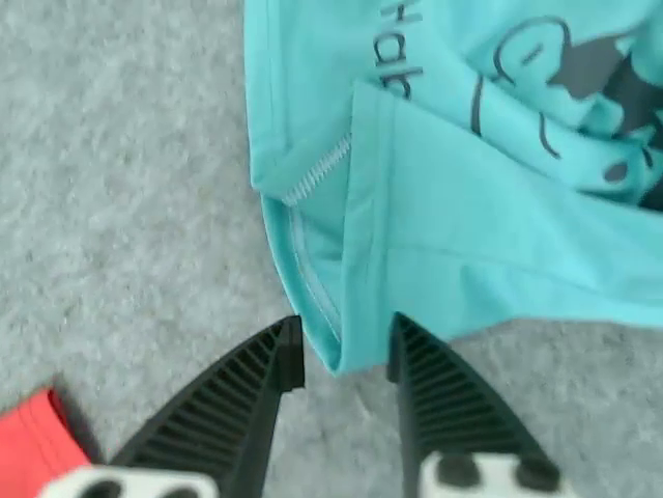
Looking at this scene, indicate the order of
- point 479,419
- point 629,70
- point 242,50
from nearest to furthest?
point 479,419 → point 629,70 → point 242,50

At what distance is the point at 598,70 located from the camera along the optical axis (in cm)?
16.6

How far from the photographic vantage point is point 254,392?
102 mm

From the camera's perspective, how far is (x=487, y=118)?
0.179m

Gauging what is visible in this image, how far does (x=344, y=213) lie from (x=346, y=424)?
92 mm

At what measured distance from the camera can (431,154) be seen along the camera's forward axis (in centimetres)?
18.6

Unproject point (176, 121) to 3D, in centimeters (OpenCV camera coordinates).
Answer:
(-7.2, -6.0, 22.0)

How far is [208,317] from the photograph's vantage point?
21.6 cm

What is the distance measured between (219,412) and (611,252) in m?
0.149

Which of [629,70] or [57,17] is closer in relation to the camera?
[629,70]

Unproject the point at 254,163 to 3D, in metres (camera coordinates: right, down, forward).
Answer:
(-0.033, -0.038, 0.204)

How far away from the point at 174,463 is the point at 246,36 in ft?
0.600

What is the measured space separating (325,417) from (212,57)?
0.172 meters

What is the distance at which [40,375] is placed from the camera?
22.9 centimetres

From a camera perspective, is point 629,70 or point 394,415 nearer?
point 629,70

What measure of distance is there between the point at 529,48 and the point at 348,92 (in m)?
0.071

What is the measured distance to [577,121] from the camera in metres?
0.177

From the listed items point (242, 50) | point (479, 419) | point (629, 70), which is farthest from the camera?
point (242, 50)

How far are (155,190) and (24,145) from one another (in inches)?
2.94

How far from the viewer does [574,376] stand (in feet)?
0.625

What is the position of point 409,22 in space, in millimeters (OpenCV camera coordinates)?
(32, -91, 188)

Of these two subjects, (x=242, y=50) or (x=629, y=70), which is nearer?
(x=629, y=70)

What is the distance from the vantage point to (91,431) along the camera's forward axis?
0.224 m
